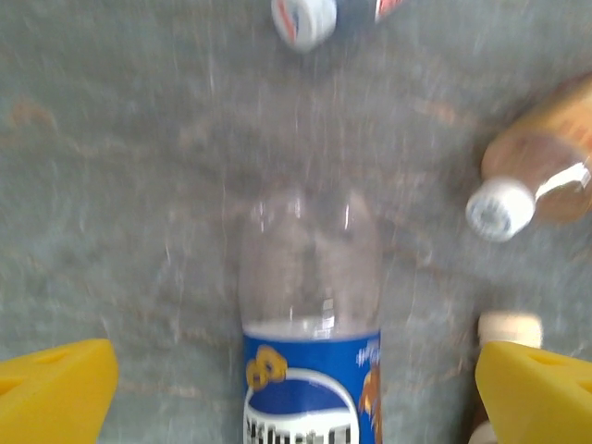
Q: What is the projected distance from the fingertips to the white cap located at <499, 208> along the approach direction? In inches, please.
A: 4.3
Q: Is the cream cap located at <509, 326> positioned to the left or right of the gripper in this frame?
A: right
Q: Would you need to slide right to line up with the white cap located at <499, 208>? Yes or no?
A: Yes.
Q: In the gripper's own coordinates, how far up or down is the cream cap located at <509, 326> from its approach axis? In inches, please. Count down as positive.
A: 2.8
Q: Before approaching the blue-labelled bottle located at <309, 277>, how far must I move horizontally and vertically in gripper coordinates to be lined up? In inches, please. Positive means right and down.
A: 0.3, 1.6
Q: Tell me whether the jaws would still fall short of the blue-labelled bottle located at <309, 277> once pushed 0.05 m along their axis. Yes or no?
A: Yes.
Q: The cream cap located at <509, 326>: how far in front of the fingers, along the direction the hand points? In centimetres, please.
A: 9.2
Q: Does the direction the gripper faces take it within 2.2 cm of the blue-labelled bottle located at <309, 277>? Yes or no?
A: No.
